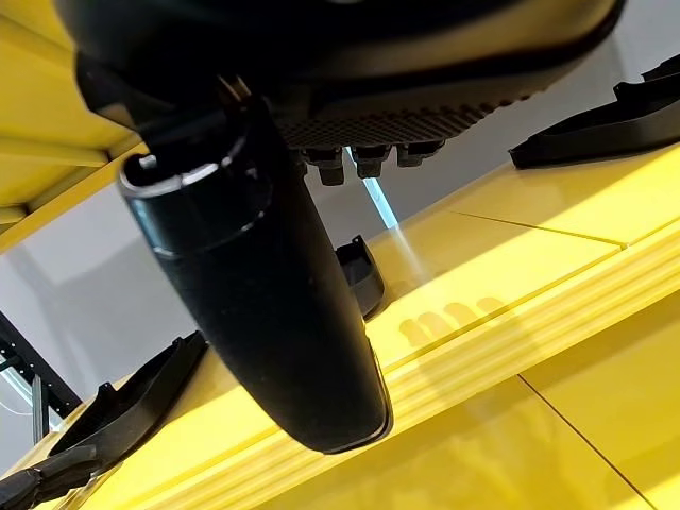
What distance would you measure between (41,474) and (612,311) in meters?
0.506

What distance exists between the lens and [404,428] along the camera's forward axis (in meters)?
0.233

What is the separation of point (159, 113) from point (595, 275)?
0.854 feet

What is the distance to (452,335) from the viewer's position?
23.2 cm

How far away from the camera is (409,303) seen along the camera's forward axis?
1.008 ft

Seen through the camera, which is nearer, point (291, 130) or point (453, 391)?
point (291, 130)

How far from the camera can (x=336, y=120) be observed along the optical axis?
2.51 inches

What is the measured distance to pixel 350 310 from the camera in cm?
7.3

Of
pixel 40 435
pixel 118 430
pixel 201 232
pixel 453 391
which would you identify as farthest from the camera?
pixel 40 435

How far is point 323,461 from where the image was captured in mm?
237

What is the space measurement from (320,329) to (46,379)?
976mm

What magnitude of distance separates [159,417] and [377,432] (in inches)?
14.56

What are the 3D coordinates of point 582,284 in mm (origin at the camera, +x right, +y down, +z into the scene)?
(164, 15, 215)

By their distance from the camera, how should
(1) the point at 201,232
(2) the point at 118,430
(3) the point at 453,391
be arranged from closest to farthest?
(1) the point at 201,232 < (3) the point at 453,391 < (2) the point at 118,430

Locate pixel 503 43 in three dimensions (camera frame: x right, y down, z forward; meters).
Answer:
(0.024, -0.032, 0.047)

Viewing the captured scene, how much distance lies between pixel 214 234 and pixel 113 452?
1.273 ft

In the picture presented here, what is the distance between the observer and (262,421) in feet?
0.843

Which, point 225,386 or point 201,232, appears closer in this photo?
point 201,232

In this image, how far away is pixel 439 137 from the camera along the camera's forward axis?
78 millimetres

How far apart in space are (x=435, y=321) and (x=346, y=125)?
21.9 centimetres

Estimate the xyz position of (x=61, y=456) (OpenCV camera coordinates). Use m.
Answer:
(-0.274, 0.193, 0.311)

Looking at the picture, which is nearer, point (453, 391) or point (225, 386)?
point (453, 391)

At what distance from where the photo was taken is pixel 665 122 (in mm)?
307
